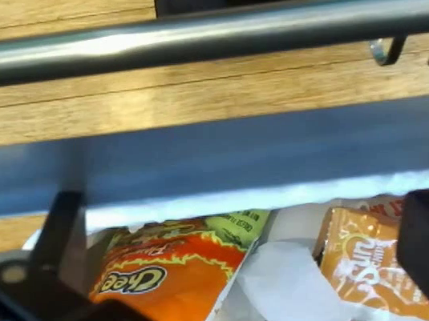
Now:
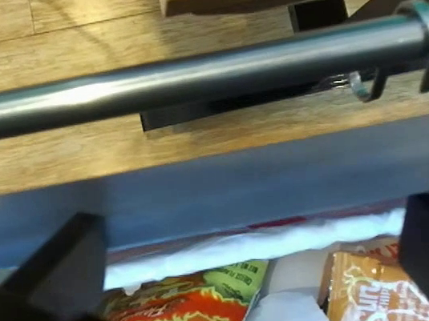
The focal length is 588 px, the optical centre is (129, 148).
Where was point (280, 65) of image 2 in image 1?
moved
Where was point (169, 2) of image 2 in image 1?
out of view
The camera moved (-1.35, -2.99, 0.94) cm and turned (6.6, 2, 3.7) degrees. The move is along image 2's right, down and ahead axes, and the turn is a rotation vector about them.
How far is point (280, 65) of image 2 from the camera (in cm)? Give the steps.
In image 1: it moved, so can't triangulate
Depth: about 17.4 cm
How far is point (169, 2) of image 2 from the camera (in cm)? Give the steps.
In image 1: out of view, so can't triangulate
Depth: about 29.1 cm
